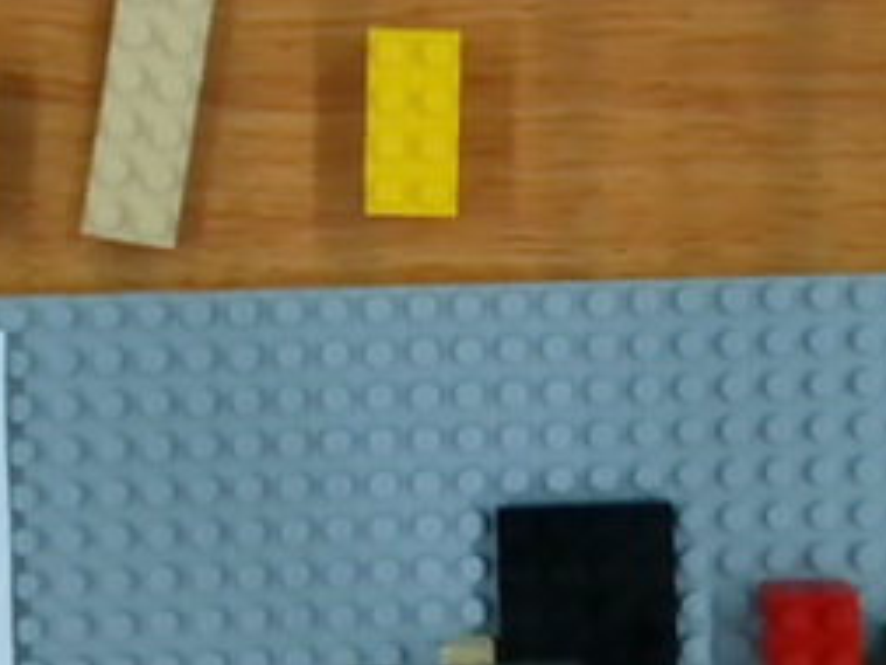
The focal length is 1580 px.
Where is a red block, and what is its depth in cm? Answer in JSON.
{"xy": [814, 614], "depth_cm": 28.0}
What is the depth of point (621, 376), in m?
0.28
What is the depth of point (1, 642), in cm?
28.4
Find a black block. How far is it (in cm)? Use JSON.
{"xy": [586, 554], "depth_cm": 28.1}
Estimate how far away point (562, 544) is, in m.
0.28
